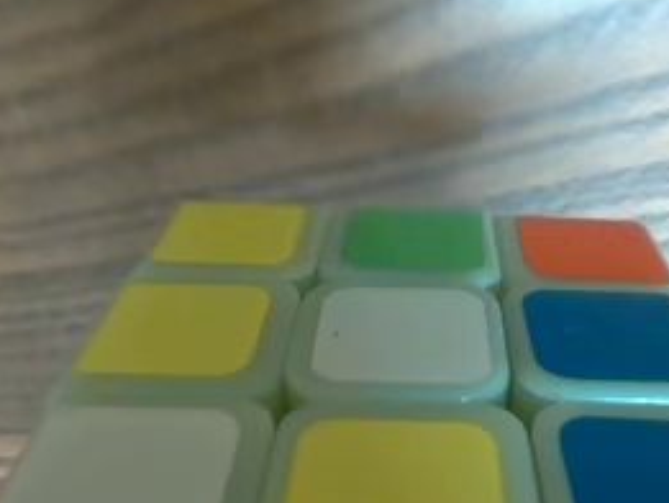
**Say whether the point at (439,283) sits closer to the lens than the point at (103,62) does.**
yes

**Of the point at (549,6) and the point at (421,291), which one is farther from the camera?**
the point at (549,6)

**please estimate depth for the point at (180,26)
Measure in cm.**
15 cm

